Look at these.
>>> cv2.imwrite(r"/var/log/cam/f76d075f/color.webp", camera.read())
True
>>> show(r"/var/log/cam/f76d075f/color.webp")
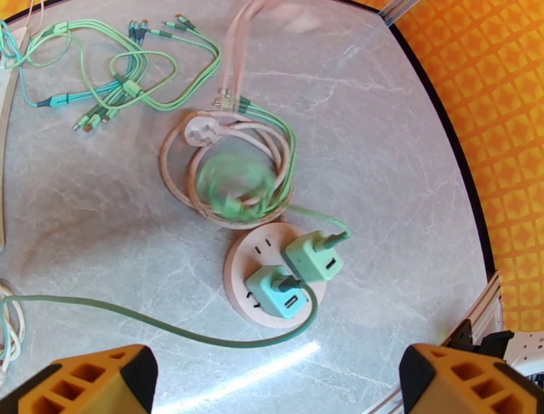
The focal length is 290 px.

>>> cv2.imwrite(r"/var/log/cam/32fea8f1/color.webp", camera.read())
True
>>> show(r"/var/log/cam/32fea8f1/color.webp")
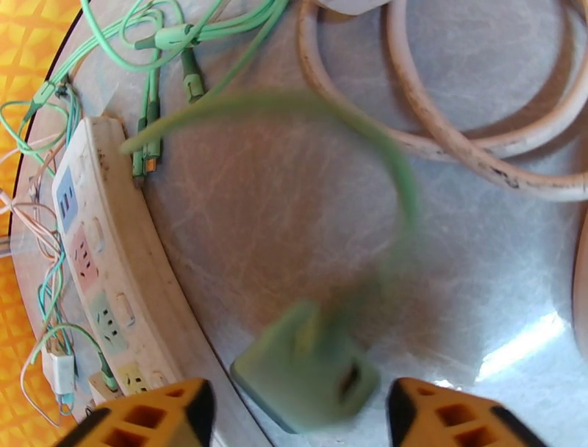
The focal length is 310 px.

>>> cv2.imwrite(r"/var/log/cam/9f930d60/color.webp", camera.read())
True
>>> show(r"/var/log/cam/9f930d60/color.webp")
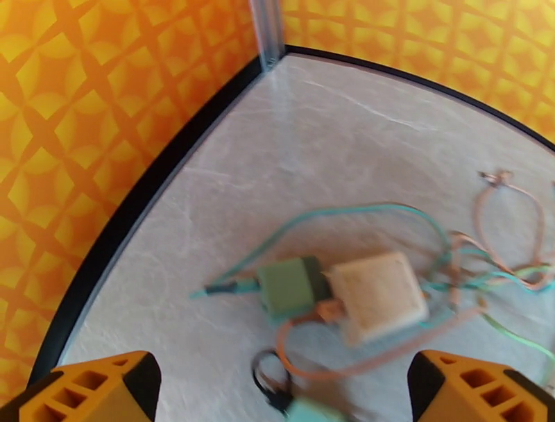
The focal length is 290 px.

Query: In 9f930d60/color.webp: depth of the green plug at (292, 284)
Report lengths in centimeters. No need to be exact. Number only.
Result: 20
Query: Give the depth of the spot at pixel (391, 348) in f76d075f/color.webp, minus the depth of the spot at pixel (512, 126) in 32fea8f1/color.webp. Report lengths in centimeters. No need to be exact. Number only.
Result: 26
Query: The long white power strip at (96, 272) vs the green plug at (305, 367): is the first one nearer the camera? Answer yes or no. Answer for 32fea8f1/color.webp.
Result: no
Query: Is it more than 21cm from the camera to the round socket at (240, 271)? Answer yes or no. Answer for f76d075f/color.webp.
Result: yes
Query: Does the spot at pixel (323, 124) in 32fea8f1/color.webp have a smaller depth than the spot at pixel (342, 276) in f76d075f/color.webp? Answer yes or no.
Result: yes
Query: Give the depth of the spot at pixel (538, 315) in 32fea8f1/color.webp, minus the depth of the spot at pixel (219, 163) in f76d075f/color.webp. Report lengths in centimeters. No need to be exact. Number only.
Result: -21
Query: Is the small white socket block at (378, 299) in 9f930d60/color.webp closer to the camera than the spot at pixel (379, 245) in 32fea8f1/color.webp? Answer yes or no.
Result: no
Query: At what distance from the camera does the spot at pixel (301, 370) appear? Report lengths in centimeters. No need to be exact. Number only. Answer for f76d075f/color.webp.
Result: 28
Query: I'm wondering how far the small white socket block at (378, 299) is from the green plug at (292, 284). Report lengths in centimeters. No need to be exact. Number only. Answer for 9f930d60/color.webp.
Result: 6
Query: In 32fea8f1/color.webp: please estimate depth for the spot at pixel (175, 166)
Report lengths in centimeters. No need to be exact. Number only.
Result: 14
